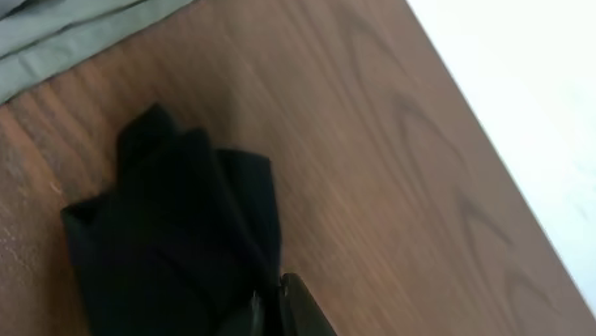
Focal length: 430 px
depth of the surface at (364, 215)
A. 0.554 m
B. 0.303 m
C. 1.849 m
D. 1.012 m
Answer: B. 0.303 m
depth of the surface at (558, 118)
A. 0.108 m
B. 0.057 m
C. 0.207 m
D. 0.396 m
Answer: D. 0.396 m
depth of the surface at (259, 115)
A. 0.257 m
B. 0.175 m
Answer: A. 0.257 m
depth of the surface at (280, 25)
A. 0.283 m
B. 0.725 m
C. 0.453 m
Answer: A. 0.283 m
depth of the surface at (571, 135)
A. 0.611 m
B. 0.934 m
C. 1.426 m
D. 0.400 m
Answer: D. 0.400 m
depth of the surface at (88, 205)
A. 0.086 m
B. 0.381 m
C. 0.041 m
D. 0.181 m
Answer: D. 0.181 m
